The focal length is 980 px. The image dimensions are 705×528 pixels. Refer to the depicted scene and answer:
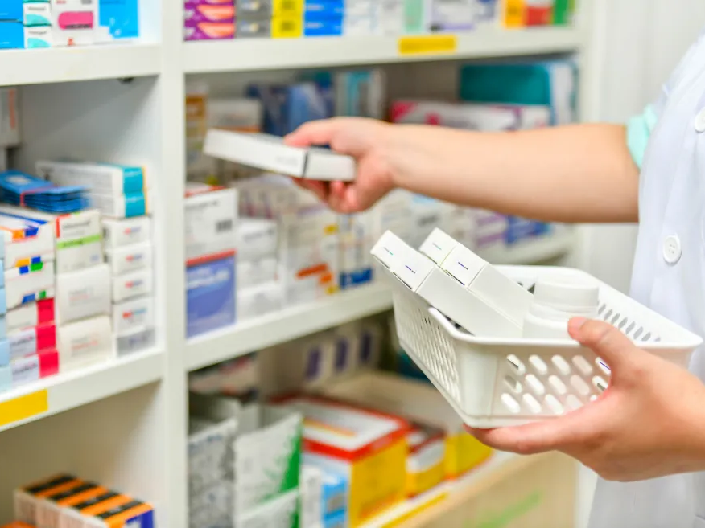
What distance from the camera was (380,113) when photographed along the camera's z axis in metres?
1.79

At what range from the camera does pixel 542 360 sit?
806mm

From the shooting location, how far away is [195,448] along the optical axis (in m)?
1.32

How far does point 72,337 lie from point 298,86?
0.66m

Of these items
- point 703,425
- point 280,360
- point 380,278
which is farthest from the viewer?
point 280,360

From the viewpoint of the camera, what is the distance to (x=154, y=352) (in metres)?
1.20

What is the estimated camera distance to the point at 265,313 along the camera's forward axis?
1397 millimetres

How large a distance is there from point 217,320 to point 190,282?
0.08 metres

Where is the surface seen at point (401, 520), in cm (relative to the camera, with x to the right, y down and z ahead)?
(8, 43, 163)

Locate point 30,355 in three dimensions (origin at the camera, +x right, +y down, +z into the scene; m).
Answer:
(-0.35, 0.10, 1.07)

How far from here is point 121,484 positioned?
130 cm

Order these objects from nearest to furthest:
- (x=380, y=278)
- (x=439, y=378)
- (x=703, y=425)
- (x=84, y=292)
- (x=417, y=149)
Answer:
(x=703, y=425) → (x=439, y=378) → (x=84, y=292) → (x=417, y=149) → (x=380, y=278)

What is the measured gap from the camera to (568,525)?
6.97 ft

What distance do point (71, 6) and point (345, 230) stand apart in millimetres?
592

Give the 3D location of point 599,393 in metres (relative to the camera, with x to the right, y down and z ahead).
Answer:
(0.21, 0.11, 0.83)

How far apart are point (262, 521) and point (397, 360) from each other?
0.82 m

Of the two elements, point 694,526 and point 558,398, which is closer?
point 558,398

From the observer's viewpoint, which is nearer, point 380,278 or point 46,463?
point 46,463

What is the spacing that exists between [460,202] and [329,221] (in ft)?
0.77

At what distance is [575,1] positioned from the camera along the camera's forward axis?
6.46 ft

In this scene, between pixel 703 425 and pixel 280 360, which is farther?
pixel 280 360

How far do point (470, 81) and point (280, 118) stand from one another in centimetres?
53

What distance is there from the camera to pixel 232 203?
1.31 meters
